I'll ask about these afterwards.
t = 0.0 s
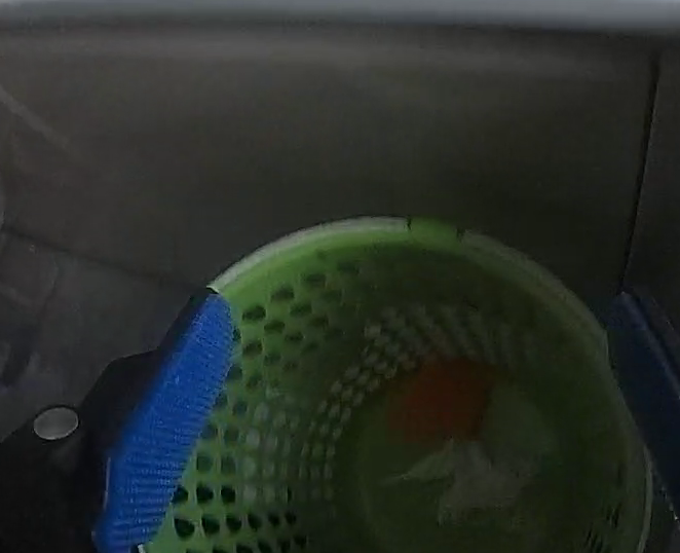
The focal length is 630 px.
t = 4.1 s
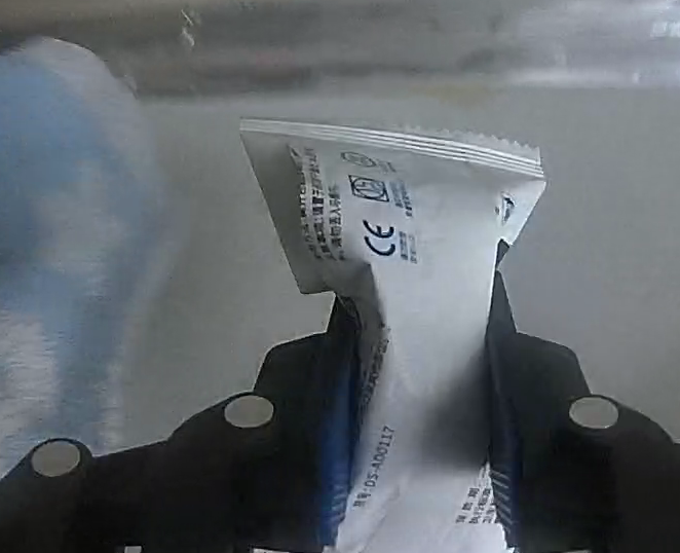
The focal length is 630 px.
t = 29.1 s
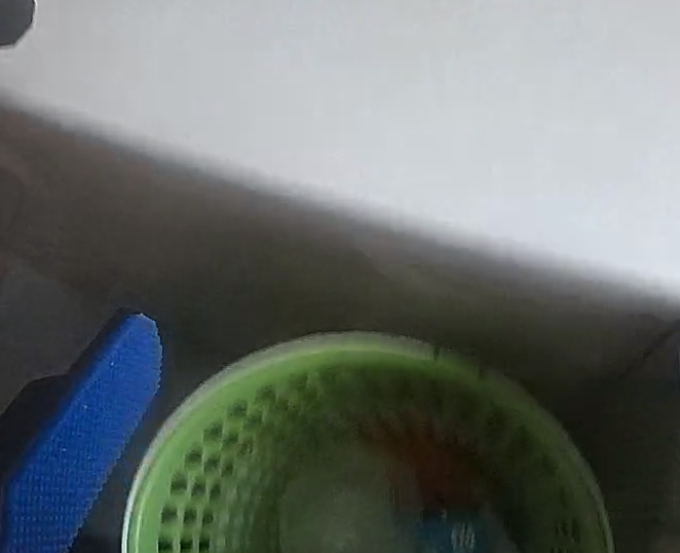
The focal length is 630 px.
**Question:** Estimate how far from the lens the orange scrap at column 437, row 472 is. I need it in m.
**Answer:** 0.512 m.

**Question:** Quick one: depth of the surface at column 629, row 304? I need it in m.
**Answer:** I'd estimate 0.192 m.

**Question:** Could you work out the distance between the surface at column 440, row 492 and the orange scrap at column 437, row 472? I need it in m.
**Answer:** Roughly 0.018 m.

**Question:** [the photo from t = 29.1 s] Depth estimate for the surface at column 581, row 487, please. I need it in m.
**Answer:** Around 0.300 m.

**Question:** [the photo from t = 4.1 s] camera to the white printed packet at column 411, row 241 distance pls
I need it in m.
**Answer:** 0.108 m or so.

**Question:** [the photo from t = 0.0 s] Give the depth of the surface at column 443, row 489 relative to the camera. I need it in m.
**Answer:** Around 0.484 m.

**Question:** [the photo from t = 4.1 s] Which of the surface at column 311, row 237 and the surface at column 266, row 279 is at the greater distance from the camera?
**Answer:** The surface at column 266, row 279 sits farther back.

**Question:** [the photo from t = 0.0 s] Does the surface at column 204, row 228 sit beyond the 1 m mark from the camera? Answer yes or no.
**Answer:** no

